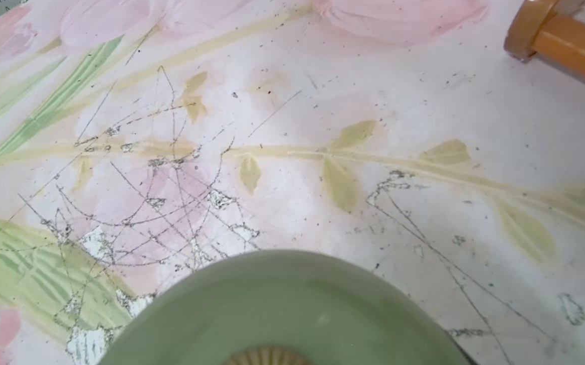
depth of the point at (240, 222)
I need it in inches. About 6.9 in.
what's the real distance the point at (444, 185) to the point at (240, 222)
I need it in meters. About 0.099 m.
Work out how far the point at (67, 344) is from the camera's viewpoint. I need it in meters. About 0.170 m.
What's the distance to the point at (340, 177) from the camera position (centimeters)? About 17.2 cm.
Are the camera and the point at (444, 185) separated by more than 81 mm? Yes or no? Yes.
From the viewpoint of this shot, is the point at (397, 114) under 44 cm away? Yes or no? Yes.
